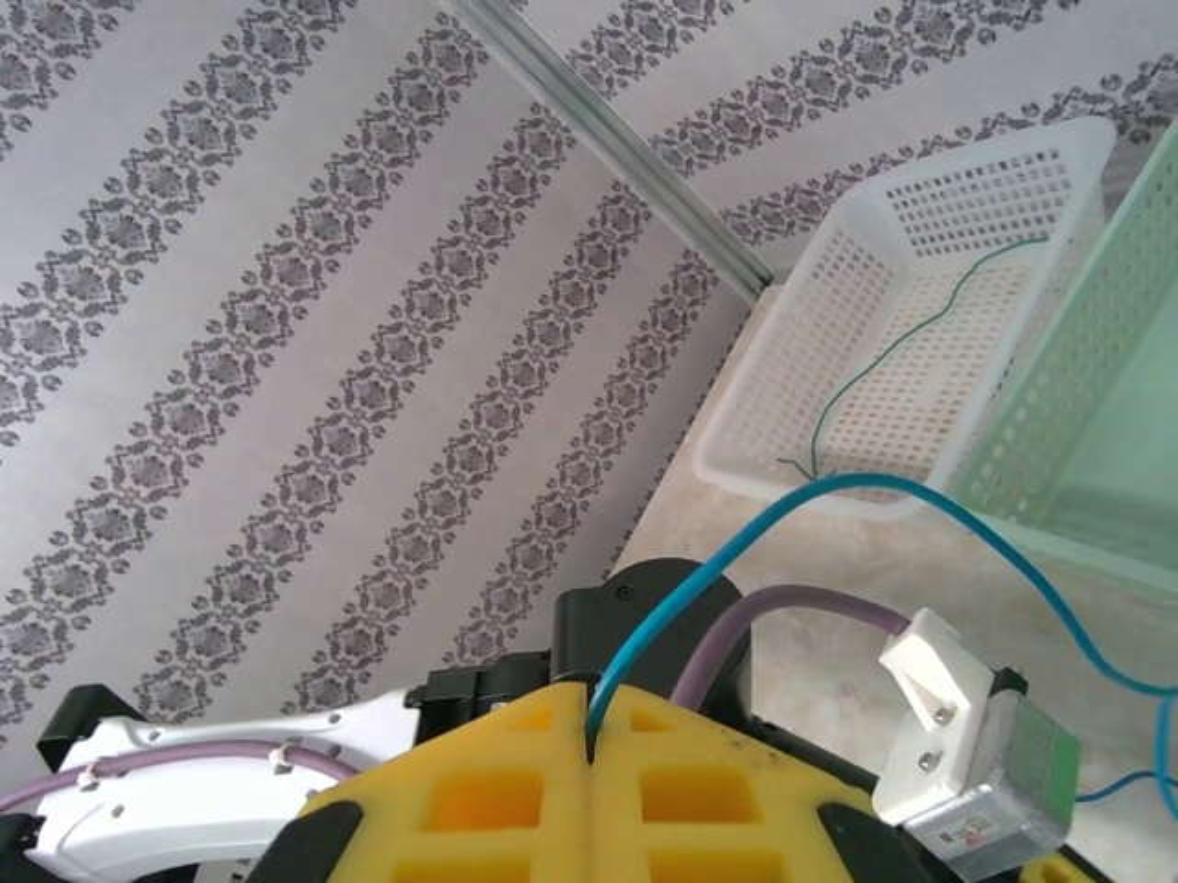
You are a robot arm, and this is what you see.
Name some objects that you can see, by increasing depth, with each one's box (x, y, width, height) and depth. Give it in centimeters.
1. green plastic basket: [950, 123, 228, 469]; 50.1 cm
2. white plastic basket: [694, 118, 421, 401]; 73.7 cm

